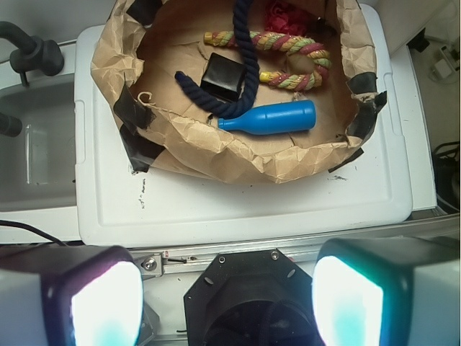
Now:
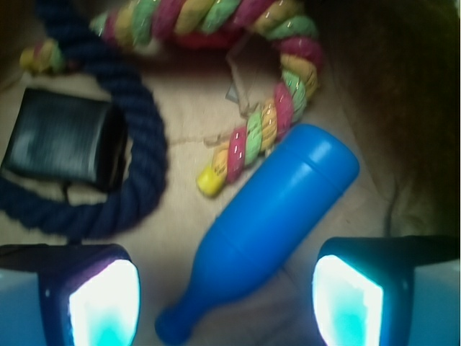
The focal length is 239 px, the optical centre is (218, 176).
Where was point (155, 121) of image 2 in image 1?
[257, 78]
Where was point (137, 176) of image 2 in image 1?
[245, 98]
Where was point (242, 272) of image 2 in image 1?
[280, 133]
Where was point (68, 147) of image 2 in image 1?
[226, 79]
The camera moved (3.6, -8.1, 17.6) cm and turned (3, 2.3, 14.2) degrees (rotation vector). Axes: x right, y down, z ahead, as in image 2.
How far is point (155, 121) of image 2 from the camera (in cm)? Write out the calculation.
Match in image 1: (257, 78)
Lens distortion: small
With the camera's turn undone = (257, 78) rotated by (-3, -2.3, -14.2) degrees = (224, 87)
Disparity in x = 224 - 155 = 69 px
Pixels from centre = 224 - 218 = 6 px
Depth = (focal length * move right - pixels from centre * move ahead) / disparity = (239 * 3.6 - 6 * 17.6) / 69 = (860.4 - 105.6) / 69 = 754.8 / 69 = 10.9 cm
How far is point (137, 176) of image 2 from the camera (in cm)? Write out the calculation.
Match in image 1: (245, 98)
Lens distortion: small
With the camera's turn undone = (245, 98) rotated by (-3, -2.3, -14.2) degrees = (217, 109)
Disparity in x = 217 - 137 = 80 px
Pixels from centre = 217 - 218 = -1 px
Depth = (focal length * move right - pixels from centre * move ahead) / disparity = (239 * 3.6 - (-1) * 17.6) / 80 = (860.4 - (-17.6)) / 80 = 878 / 80 = 11.0 cm
